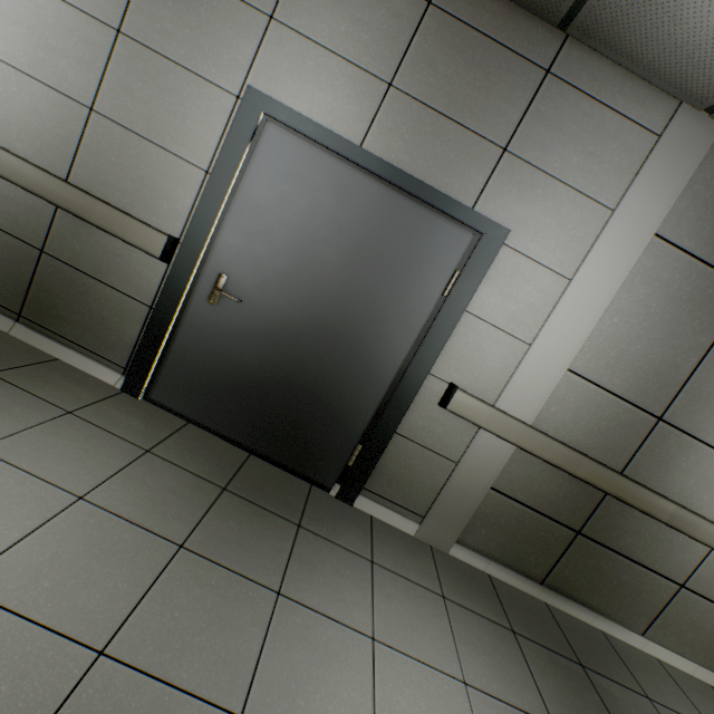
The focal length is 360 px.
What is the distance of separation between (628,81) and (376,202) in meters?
1.66

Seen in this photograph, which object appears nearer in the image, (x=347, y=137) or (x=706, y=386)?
(x=347, y=137)

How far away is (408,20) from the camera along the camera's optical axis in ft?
7.00

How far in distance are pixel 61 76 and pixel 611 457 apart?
4.45 metres

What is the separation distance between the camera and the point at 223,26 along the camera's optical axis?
2.17 m

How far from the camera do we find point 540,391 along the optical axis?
2.45 metres

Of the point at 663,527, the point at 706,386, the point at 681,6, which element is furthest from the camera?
the point at 663,527

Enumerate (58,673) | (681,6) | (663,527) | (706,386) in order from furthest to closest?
(663,527)
(706,386)
(681,6)
(58,673)

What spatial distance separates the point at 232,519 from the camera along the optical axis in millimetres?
1947

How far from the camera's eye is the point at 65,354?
252cm

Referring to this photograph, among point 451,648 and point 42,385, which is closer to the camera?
point 451,648

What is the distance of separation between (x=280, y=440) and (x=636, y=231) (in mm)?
2731

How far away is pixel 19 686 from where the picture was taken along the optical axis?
100 cm

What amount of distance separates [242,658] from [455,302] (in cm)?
211

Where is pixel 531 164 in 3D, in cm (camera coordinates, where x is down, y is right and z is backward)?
(-121, 110, -224)

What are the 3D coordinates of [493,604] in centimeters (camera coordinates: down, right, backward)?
(165, 91, -239)

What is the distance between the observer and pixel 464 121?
2.21 metres

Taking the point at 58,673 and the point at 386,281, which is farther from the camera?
the point at 386,281

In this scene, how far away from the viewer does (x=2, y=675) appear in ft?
3.28

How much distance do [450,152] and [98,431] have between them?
2703 mm

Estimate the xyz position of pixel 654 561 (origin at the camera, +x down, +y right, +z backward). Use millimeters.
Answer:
(1531, 2224, -2670)

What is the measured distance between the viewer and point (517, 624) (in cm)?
232

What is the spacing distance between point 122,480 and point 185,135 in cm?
210
